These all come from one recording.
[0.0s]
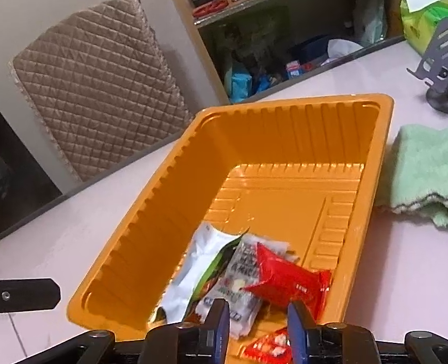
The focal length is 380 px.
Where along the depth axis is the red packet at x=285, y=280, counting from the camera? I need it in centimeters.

25.5

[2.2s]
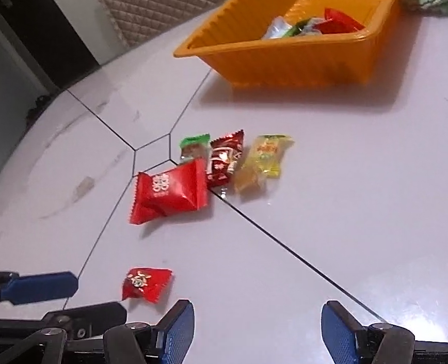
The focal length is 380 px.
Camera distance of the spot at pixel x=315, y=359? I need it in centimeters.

19.5

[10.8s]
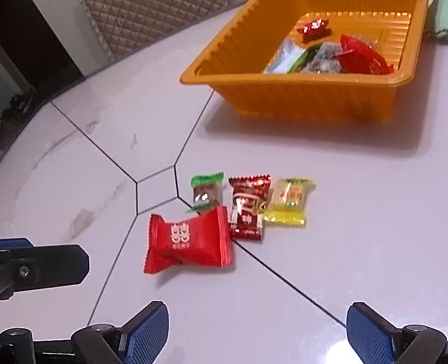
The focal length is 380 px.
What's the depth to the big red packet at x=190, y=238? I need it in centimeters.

28.3

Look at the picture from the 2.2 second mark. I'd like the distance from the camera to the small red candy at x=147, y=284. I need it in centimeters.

26.4

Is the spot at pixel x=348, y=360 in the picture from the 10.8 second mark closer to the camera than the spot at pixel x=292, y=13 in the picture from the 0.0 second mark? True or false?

true

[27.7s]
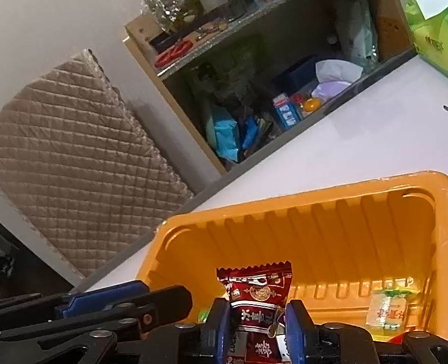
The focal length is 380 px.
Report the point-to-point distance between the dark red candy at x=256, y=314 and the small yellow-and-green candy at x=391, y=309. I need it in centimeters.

11.3

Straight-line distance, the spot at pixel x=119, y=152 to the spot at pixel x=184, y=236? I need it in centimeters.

72.2

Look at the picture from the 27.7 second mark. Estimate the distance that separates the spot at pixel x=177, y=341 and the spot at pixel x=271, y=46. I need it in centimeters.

118.7

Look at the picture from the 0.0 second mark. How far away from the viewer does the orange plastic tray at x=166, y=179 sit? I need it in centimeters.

37.5

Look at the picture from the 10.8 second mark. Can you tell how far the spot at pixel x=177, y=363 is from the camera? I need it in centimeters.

24.9

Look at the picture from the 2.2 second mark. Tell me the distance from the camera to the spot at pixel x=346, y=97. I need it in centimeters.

32.9

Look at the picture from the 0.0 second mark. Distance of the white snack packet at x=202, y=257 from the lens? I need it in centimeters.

32.8

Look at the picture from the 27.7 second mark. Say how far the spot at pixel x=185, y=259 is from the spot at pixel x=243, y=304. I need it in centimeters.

15.7

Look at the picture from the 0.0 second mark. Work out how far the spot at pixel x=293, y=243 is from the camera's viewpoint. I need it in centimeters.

32.9

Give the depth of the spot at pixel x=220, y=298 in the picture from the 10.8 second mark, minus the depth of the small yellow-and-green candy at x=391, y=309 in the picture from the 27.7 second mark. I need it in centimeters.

6.8

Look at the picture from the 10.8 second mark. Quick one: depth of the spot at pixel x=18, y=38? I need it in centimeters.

267.3

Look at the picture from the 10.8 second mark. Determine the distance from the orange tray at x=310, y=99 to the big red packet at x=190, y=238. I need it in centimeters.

15.7

